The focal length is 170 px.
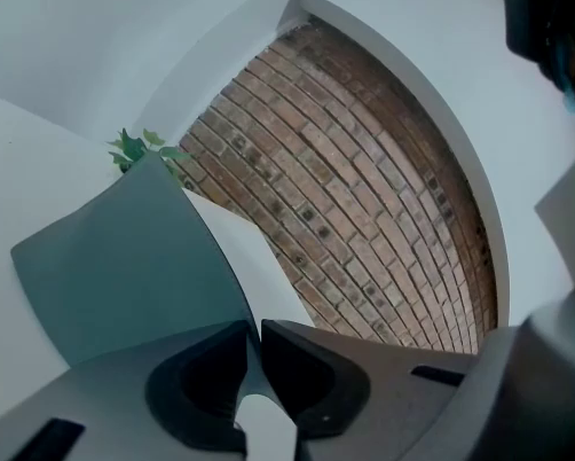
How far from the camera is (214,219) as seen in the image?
1.160 feet

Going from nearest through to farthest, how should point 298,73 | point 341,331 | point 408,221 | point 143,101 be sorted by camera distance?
point 143,101, point 298,73, point 408,221, point 341,331

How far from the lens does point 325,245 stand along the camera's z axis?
1.881 feet

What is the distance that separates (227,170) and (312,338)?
0.553 metres

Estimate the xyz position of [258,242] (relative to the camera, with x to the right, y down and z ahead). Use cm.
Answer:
(-8.0, 3.3, 47.0)

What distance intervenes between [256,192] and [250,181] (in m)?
0.038

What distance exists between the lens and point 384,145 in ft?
1.650

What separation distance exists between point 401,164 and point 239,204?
1.806 ft

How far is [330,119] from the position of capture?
0.491m

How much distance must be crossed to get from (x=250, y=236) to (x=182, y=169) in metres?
0.364

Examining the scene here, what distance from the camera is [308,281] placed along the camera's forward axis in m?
0.601

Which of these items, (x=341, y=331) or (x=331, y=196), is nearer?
(x=331, y=196)

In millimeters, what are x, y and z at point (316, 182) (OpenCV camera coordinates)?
(93, -148, 532)

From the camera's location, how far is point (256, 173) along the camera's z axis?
52.8 centimetres

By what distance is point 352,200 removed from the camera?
1.777 feet

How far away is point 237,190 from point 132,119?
381 mm

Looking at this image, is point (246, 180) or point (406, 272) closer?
point (246, 180)

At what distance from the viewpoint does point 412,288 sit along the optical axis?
0.607m

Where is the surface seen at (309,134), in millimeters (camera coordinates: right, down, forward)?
(75, -295, 501)

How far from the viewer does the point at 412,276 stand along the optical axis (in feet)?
1.956

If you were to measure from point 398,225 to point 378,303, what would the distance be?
0.993 ft

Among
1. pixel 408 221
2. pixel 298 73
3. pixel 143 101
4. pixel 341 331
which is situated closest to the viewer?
pixel 143 101
